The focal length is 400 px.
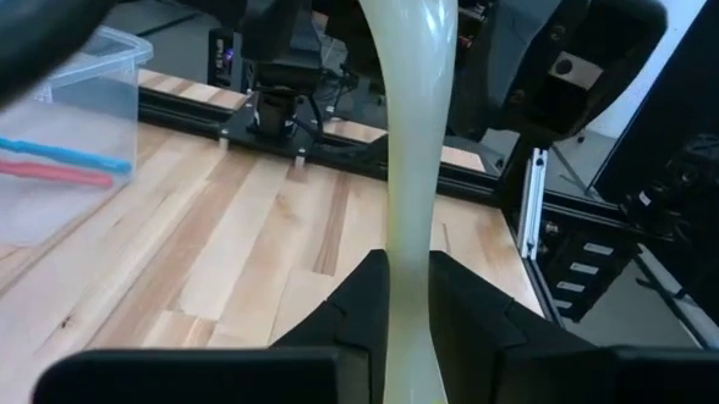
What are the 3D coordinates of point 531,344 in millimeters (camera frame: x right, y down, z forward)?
(26, 21, 58)

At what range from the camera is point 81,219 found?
1.253 ft

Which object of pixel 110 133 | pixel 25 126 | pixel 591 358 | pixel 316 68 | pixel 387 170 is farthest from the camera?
pixel 387 170

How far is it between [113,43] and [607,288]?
75.0 cm

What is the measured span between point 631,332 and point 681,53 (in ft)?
4.920

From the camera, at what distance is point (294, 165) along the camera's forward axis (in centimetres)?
55.4

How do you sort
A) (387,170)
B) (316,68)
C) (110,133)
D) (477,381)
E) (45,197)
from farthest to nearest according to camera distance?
(387,170) > (316,68) > (110,133) > (45,197) > (477,381)

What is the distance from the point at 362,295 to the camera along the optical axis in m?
0.077

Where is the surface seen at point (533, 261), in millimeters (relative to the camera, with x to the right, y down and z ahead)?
(221, 76, 493)

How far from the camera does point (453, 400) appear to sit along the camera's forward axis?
8.1cm

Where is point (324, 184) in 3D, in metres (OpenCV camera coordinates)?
(-0.046, -0.023, 0.530)

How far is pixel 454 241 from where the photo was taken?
0.492m

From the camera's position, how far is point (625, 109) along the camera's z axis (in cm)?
311.5

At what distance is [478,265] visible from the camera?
461 millimetres

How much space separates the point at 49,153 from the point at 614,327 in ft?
6.551

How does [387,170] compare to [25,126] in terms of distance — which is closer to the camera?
[25,126]

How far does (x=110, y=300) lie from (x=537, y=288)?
0.424 m

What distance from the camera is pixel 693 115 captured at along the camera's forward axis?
1918 millimetres

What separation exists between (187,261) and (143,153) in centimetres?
20.5

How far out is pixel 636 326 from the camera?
1.698 meters

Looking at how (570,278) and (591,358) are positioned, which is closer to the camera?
(591,358)

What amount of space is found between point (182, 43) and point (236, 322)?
3578 millimetres
